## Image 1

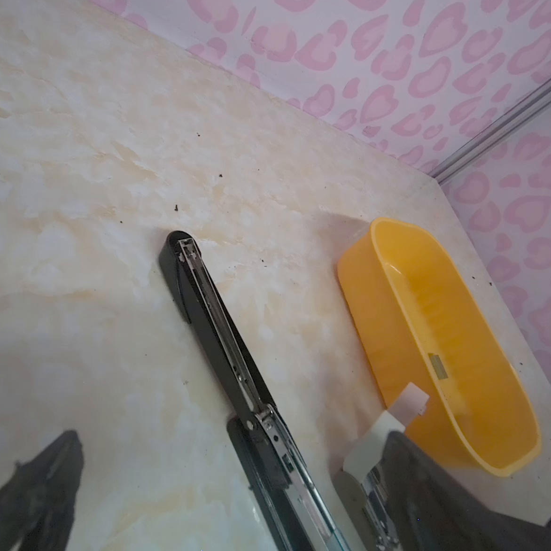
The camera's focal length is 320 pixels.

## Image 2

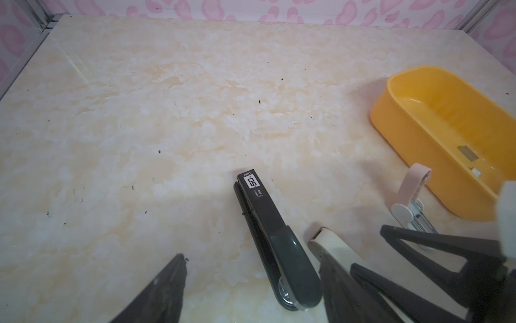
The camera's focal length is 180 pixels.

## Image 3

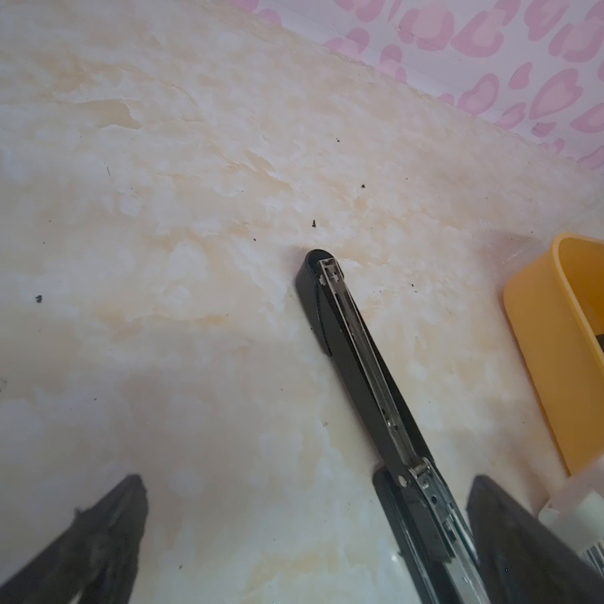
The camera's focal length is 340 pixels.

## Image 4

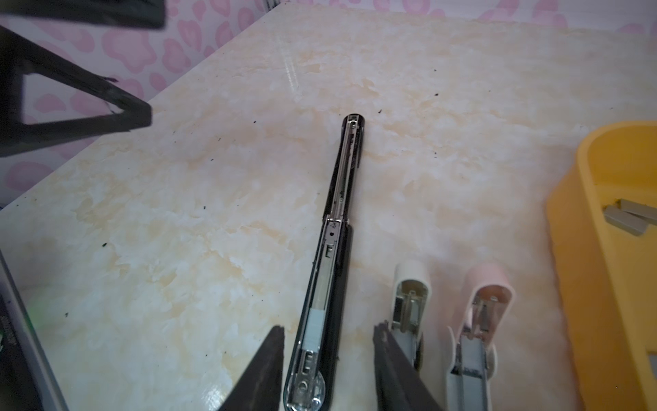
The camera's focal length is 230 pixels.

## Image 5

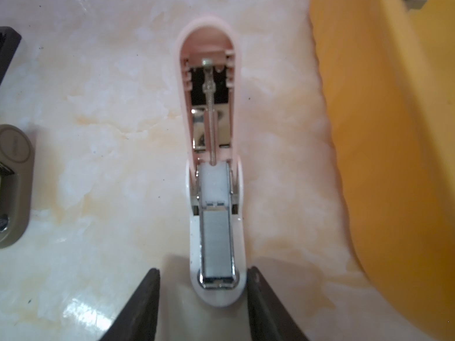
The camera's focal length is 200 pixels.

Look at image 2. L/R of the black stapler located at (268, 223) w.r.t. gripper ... Right
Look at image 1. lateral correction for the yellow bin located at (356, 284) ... Right
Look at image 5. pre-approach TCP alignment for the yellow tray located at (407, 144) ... Right: 0.062 m, then up: 0.067 m
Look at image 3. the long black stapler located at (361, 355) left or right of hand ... Right
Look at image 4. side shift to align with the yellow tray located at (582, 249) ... Right: 0.173 m
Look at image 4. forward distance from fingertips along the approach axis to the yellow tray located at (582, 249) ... 0.061 m
